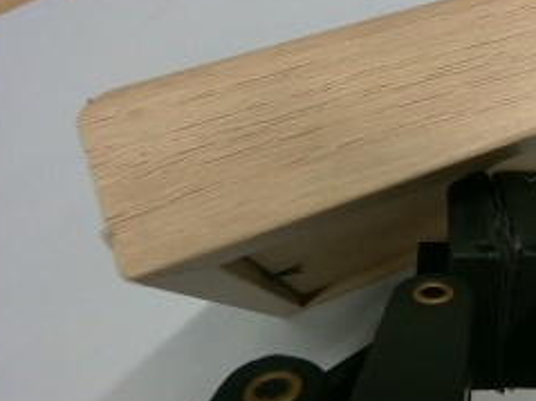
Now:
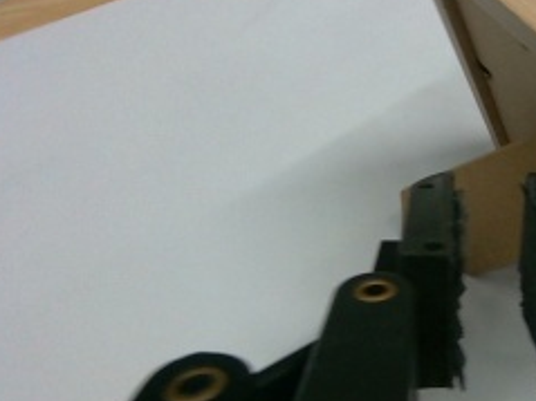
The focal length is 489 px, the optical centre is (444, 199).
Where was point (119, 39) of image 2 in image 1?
[15, 50]
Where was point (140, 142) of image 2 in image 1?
[34, 153]
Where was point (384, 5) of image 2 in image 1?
out of view
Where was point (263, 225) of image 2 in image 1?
hidden
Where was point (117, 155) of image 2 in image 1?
[11, 169]
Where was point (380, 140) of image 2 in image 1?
hidden
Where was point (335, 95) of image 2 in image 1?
hidden
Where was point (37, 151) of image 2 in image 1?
out of view
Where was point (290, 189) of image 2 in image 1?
hidden
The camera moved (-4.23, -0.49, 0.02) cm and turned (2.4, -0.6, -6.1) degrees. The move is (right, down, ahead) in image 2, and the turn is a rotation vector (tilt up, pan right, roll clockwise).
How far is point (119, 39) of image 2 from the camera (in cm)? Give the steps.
Same point in image 1: (15, 50)
Lens distortion: small
Without the rotation = (15, 50) rotated by (-2.4, 0.6, 6.1) degrees = (46, 30)
Parallax in x = 46 − 119 = -73 px
Pixels from centre = 46 − 444 = -398 px
Depth = (focal length × move right − pixels from centre × move ahead) / parallax = (489 × (-4.23) − (-398) × 0.02) / (-73) = (-2068.47 − (-7.96)) / (-73) = -2060.51 / (-73) = 28.2 cm
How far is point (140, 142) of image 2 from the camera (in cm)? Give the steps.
Same point in image 1: (34, 153)
Lens distortion: small
Without the rotation = (34, 153) rotated by (-2.4, 0.6, 6.1) degrees = (51, 131)
Parallax in x = 51 − 140 = -89 px
Pixels from centre = 51 − 444 = -393 px
Depth = (focal length × move right − pixels from centre × move ahead) / parallax = (489 × (-4.23) − (-393) × 0.02) / (-89) = (-2068.47 − (-7.86)) / (-89) = -2060.61 / (-89) = 23.2 cm
